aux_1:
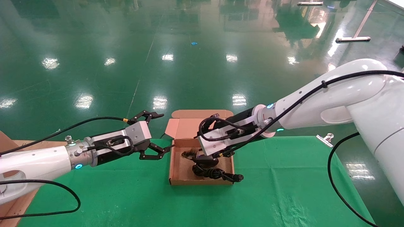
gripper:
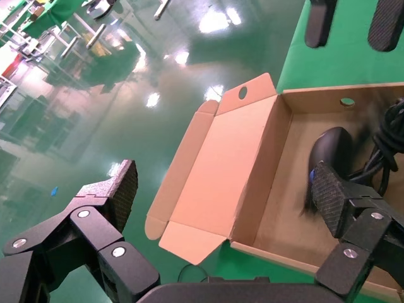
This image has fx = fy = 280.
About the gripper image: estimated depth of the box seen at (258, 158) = 15 inches
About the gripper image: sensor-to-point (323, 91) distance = 15 inches
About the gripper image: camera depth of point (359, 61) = 17 inches
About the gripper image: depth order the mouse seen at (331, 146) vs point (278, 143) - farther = point (278, 143)
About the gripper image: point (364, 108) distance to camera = 14 inches
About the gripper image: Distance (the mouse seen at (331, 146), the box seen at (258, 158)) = 4 inches
